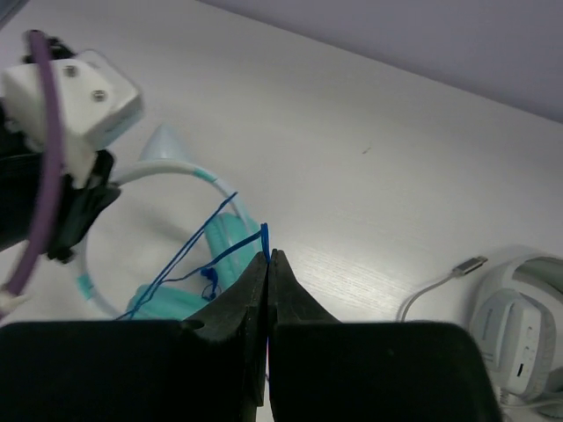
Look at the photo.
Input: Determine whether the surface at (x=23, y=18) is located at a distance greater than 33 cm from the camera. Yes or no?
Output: yes
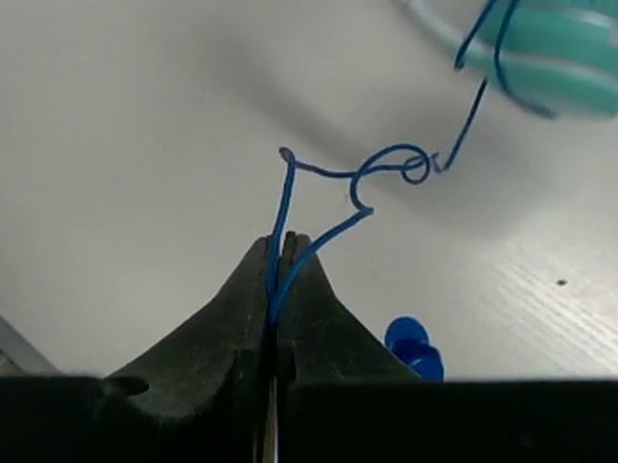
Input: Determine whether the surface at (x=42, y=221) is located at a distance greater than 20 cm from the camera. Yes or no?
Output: yes
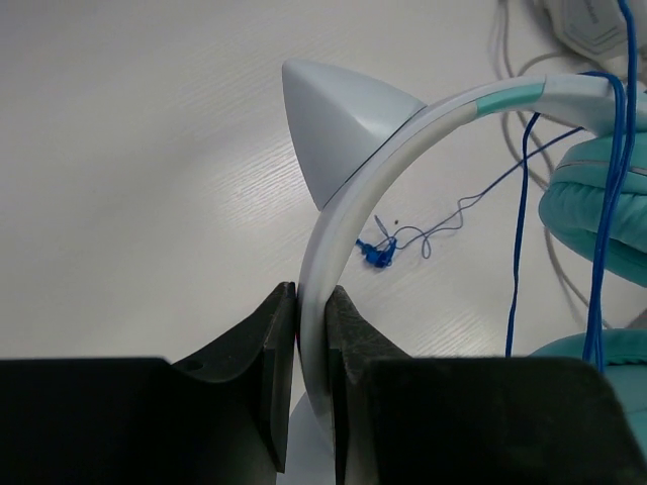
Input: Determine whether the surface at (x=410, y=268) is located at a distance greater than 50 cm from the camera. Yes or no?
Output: no
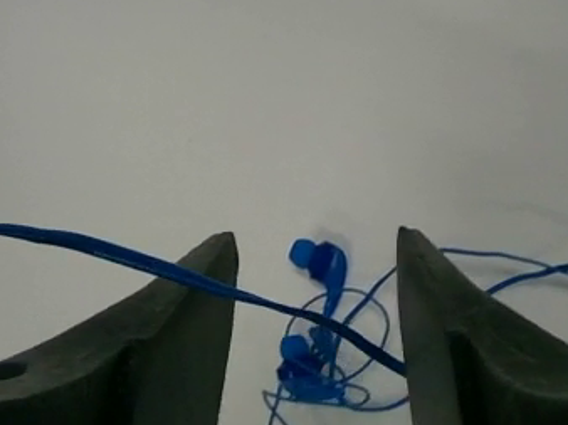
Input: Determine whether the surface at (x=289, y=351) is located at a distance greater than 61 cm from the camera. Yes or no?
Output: no
